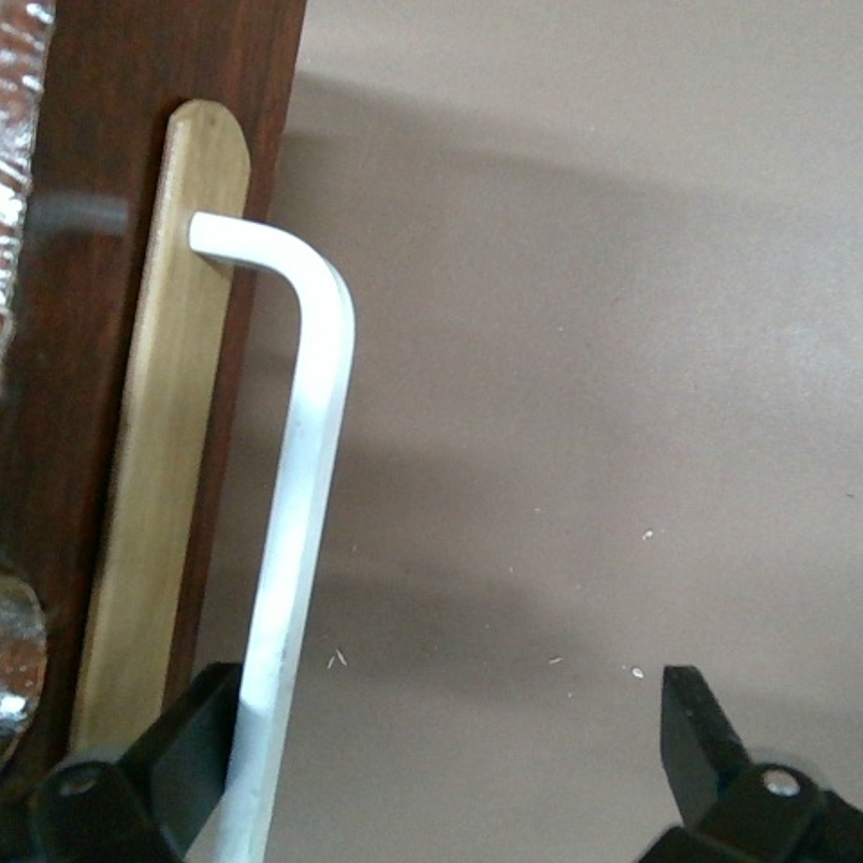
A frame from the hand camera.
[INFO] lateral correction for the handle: left
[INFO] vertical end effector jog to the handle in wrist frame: up: 10 cm
